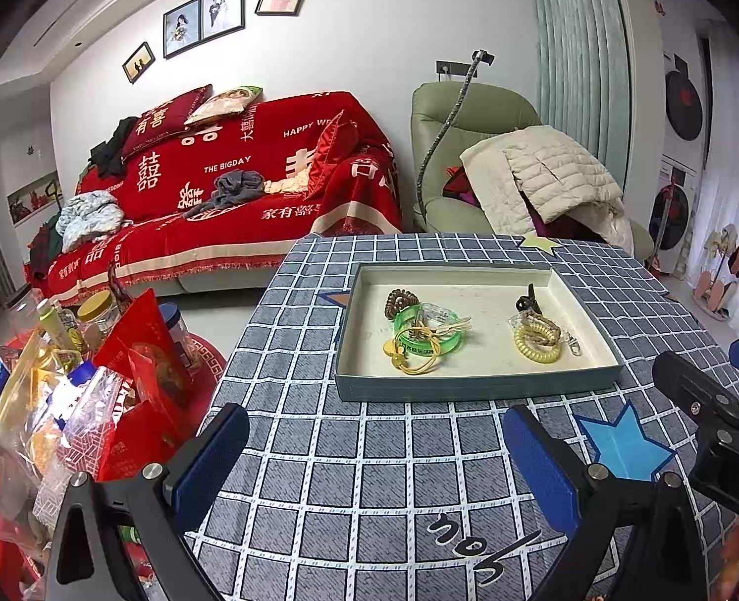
- camera-to-point at 259,406 minus camera-to-point at 279,502? Use cm.
= 8
- camera-to-point at 226,115 minus camera-to-point at 415,352? Use cm.
= 109
- camera-to-point at 183,283 minus camera-to-point at 378,430? Use cm.
= 104
